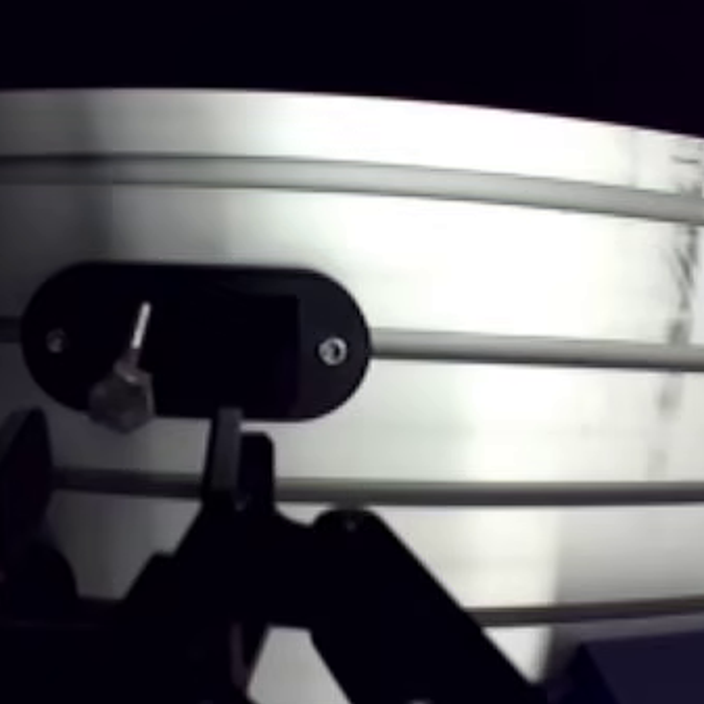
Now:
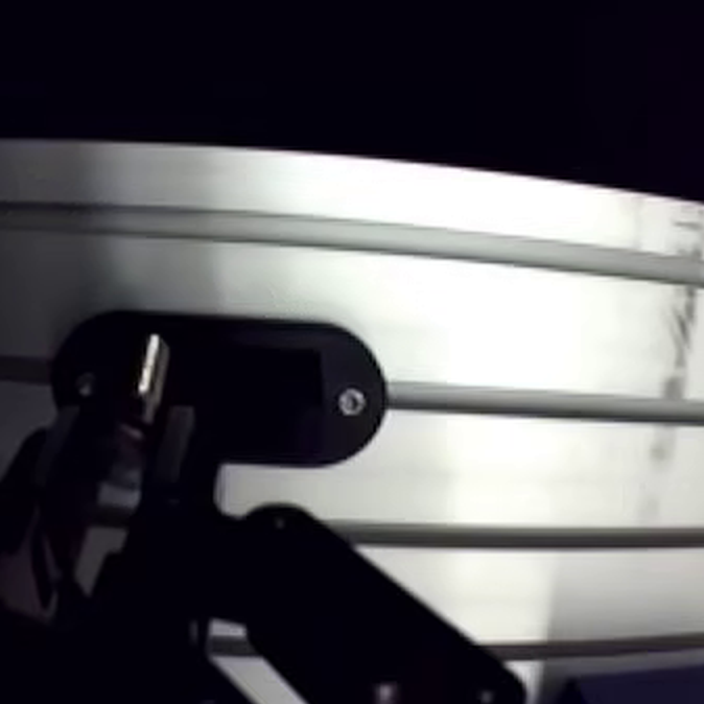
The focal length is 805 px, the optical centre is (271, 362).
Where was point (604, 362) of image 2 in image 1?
[604, 305]
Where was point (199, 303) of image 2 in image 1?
[173, 252]
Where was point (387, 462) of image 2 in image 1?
[373, 415]
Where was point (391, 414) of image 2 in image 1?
[376, 364]
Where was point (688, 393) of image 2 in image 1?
[694, 338]
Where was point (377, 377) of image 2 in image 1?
[360, 324]
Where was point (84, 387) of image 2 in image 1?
[54, 344]
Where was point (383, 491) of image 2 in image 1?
[370, 447]
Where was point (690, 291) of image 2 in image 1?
[691, 229]
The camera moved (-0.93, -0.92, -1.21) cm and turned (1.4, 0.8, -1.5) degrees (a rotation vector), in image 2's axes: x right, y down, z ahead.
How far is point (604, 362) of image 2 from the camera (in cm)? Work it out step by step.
Same point in image 1: (604, 305)
Lens distortion: too large to triangulate
Depth ~ 25.3 cm
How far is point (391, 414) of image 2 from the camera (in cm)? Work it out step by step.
Same point in image 1: (376, 364)
Lens distortion: small
With the camera's turn undone = (376, 364) rotated by (-1.4, -0.8, 1.5) degrees = (364, 386)
Parallax in y = 386 - 414 = -28 px
Pixels from centre = 386 - 362 = 24 px
Depth = (focal length * move down - pixels from centre * move ahead) / parallax = (805 * (-0.92) - 24 * (-1.21)) / (-28) = (-740.6 - (-29.04)) / (-28) = -711.56 / (-28) = 25.4 cm
